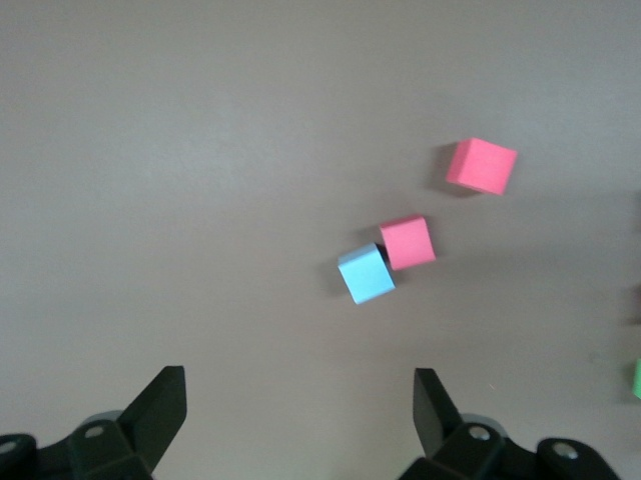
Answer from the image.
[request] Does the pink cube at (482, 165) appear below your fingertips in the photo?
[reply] Nope
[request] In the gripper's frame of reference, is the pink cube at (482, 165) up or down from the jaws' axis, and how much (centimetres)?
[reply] 13.5 centimetres up
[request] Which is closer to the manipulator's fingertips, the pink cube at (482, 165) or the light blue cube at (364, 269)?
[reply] The light blue cube
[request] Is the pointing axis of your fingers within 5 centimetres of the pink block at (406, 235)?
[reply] Nope
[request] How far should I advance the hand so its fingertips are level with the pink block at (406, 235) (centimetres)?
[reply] Around 37.1 centimetres
